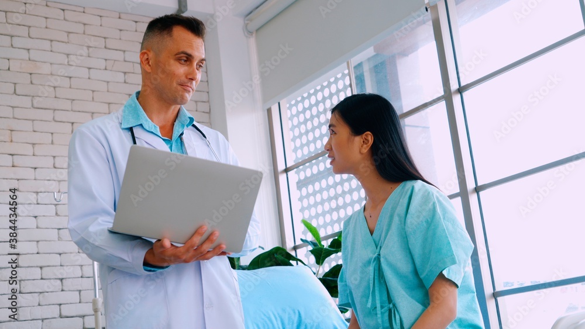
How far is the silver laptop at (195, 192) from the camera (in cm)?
146.9
